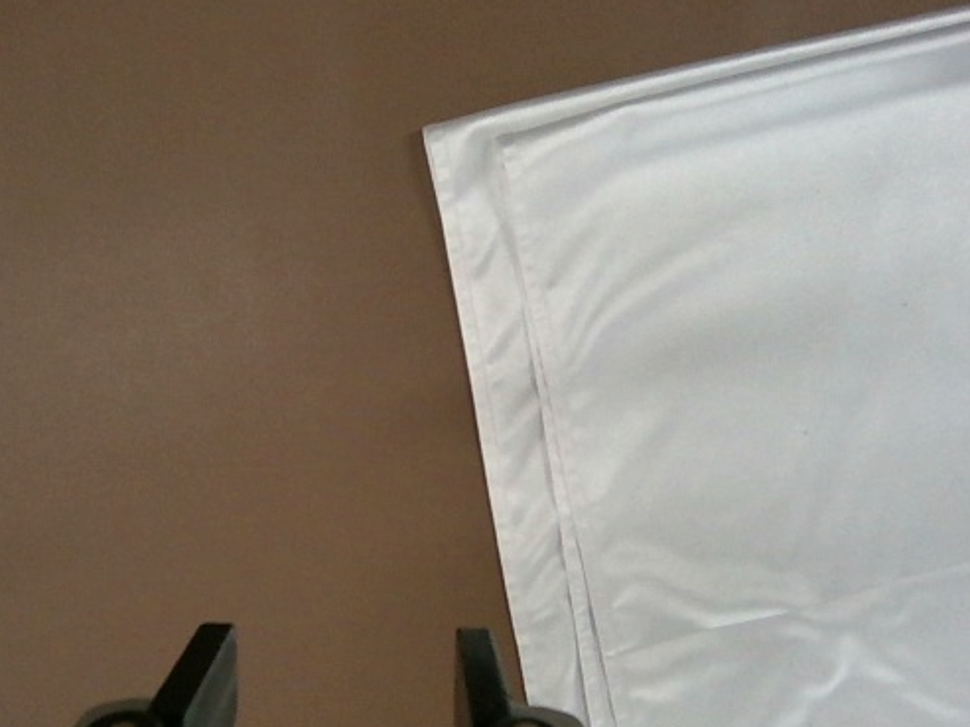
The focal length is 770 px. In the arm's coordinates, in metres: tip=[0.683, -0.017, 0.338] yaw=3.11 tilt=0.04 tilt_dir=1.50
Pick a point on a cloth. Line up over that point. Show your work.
Cloth: pixel (781, 410)
Where the gripper would land: (378, 431)
Gap right in the image ≈ 0.266 m
Gap up in the image ≈ 0.008 m
Image right, in the arm's axes = (cos(yaw), sin(yaw)) = (cos(3.11), sin(3.11)) = (-1.000, 0.032)
Image up, in the arm's axes = (-sin(yaw), cos(yaw)) = (-0.032, -1.000)
Move = gap right × image right + gap up × image up = 0.266 × (-1.000, 0.032) + 0.008 × (-0.032, -1.000) = (-0.266, 0.001) m
Goal = tip + move = (0.683, -0.017) + (-0.266, 0.001) = (0.417, -0.016) m
Length of the move = √((-0.266)² + 0.001²) = 0.266 m
Lined up before the move (within 0.02 m)? 0.266 ≥ 0.02, so no
